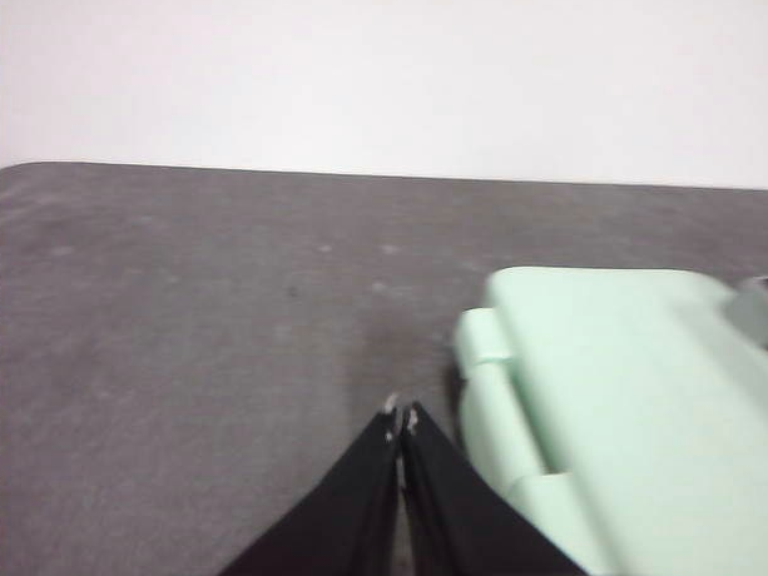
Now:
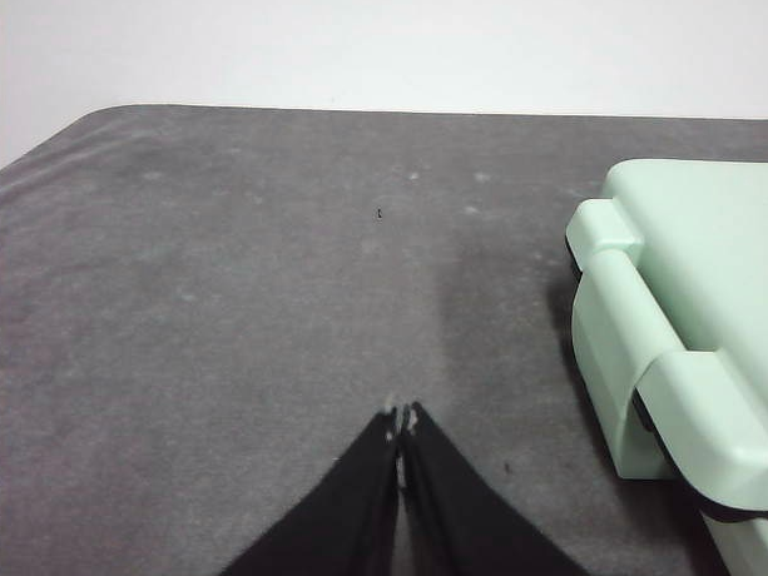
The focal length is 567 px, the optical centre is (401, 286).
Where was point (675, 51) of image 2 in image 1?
[561, 127]
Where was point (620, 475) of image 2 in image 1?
hidden
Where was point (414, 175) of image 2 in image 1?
[325, 248]
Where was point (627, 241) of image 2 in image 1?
[502, 355]
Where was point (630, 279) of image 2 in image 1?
[503, 396]
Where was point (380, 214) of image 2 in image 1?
[293, 293]
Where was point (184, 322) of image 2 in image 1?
[100, 424]
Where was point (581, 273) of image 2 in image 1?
[464, 381]
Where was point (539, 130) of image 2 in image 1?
[442, 196]
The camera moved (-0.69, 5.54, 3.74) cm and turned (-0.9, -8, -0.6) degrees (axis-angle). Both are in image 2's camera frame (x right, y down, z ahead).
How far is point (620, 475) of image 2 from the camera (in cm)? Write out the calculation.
Same point in image 1: hidden, so can't triangulate
Depth: about 24.5 cm
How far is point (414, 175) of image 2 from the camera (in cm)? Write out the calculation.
Same point in image 1: (325, 248)
Lens distortion: small
Corrected for the turn = (325, 248) rotated by (0.9, 8, 0.6) degrees = (405, 239)
Parallax in y = 239 - 175 = 64 px
Pixels from centre = 239 - 286 = -47 px
Depth = (focal length * move down - pixels from centre * move ahead) / parallax = (567 * 5.54 - (-47) * 3.74) / 64 = (3141.18 - (-175.78)) / 64 = 3316.96 / 64 = 51.8 cm
